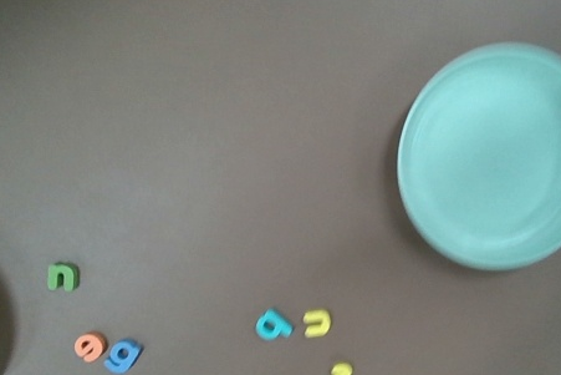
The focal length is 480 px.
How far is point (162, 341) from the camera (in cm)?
46.9
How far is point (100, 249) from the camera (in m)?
0.450
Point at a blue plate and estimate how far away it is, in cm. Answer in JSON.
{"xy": [504, 151], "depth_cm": 45.8}
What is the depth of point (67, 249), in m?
0.448
